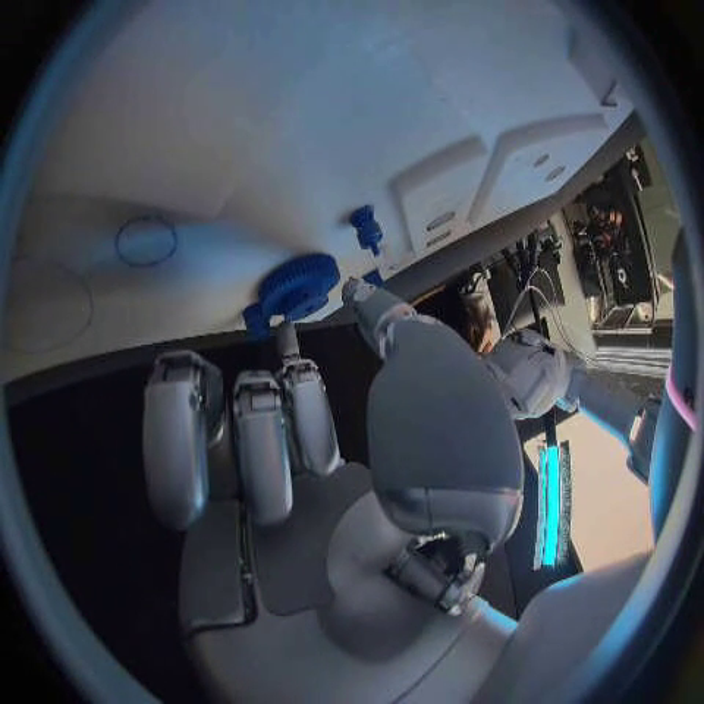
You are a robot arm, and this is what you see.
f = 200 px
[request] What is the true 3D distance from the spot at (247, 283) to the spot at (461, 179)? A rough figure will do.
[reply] 14 cm
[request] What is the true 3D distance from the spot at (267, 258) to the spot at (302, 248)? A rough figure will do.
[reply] 2 cm
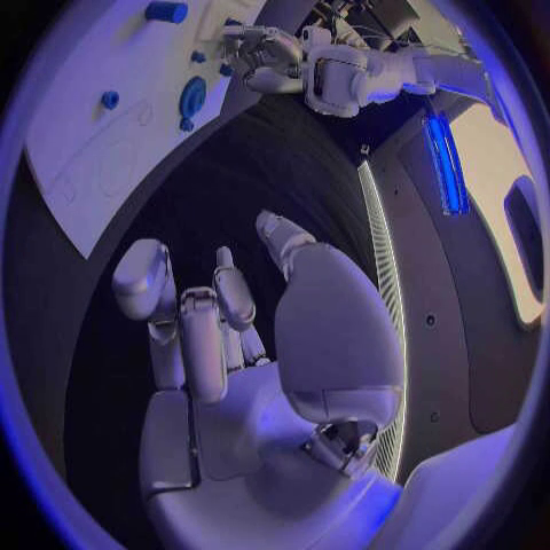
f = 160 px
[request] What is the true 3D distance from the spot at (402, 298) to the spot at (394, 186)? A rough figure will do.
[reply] 131 cm
